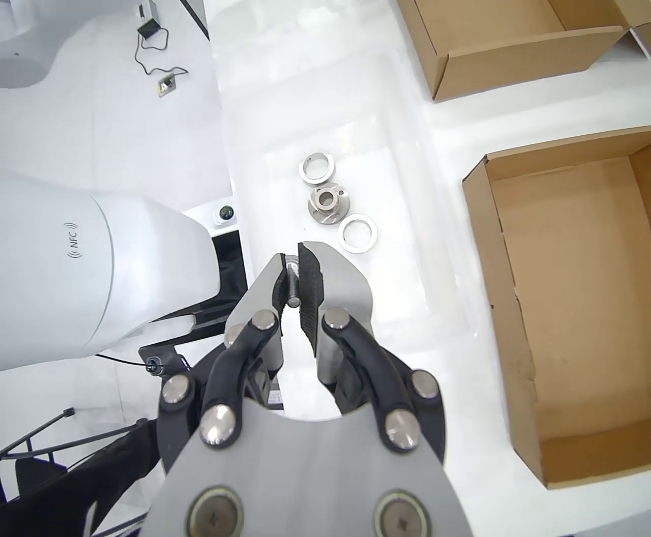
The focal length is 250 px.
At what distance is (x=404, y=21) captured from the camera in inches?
12.78

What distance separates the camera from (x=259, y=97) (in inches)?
14.77

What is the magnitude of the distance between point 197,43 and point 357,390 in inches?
72.02

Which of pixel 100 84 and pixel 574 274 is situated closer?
pixel 574 274

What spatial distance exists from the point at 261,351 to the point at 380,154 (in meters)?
0.318

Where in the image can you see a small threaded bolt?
(292, 285)

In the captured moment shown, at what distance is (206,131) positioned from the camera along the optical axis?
121.0cm

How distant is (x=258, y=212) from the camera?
0.360 metres

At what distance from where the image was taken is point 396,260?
0.309 m

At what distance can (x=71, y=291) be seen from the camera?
0.782 ft

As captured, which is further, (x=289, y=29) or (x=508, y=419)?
(x=289, y=29)

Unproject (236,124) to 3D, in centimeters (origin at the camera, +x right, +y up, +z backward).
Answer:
(-11.8, 21.2, -38.0)

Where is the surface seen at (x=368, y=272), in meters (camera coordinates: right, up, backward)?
(0.073, -0.017, -0.316)

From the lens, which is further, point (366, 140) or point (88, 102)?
point (88, 102)

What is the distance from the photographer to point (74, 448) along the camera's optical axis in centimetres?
131.2

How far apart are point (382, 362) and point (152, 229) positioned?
351 millimetres

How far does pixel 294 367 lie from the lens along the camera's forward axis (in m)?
0.328

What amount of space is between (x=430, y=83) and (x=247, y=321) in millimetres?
358
